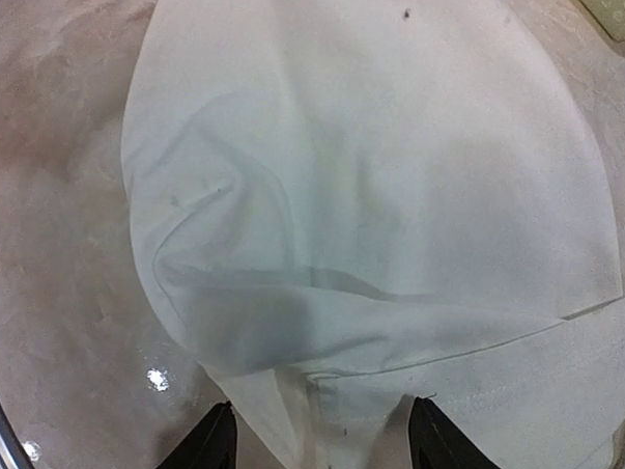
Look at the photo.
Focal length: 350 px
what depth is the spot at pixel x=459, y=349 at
Estimated at 14 cm.
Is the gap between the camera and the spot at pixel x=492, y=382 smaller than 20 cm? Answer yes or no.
Yes.
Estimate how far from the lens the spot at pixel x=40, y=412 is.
14 cm or so.
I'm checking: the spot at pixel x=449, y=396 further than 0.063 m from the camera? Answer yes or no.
Yes.
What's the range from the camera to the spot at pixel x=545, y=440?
I'd estimate 14 cm.
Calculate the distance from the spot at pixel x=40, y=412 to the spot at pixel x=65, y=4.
approx 29 cm
